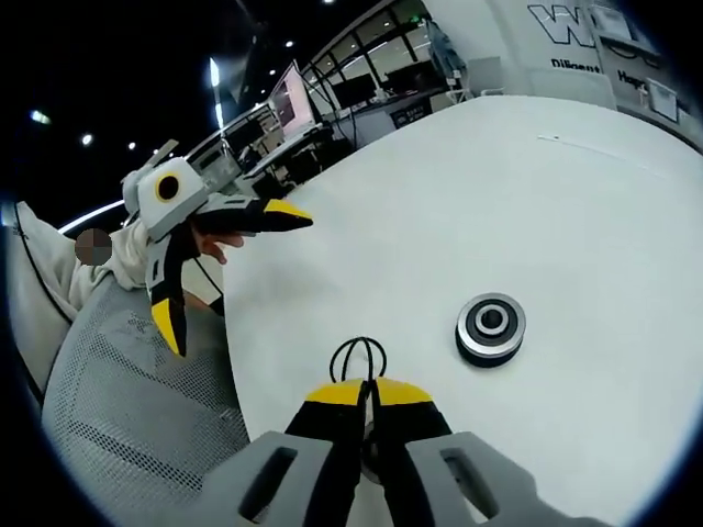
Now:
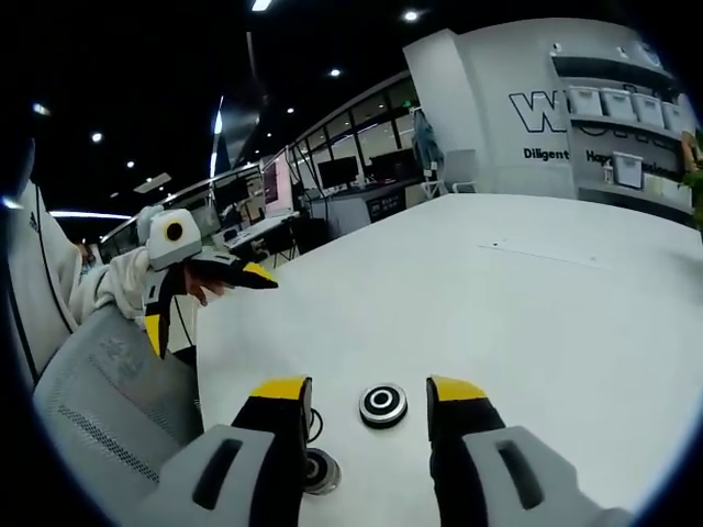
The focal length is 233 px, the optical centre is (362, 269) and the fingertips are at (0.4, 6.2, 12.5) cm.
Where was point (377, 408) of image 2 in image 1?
[484, 335]
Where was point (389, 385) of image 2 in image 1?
[500, 298]
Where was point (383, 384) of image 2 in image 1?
[491, 296]
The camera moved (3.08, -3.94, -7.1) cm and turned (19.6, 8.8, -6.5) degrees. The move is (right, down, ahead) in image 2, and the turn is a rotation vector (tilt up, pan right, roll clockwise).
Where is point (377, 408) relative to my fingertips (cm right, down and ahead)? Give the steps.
Same point in image 1: (484, 335)
Lens distortion: too large to triangulate
Estimated depth ≈ 16.9 cm
Right of the camera ≈ 1.3 cm
Down from the camera ≈ 11.6 cm
Offset = (right, down, depth) - fingertips = (1.3, 11.6, 16.9) - (0.4, 6.2, 12.5) = (0.9, 5.4, 4.4) cm
Is that point where the fingertips would close? no
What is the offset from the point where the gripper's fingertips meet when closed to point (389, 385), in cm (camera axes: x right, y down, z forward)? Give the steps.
Same point in image 1: (500, 298)
Lens distortion: too large to triangulate
Estimated depth ≈ 18.9 cm
Right of the camera ≈ 2.4 cm
Down from the camera ≈ 10.4 cm
Offset = (right, down, depth) - fingertips = (2.4, 10.4, 18.9) - (0.4, 6.2, 12.5) = (2.0, 4.2, 6.4) cm
Is that point where the fingertips would close? no
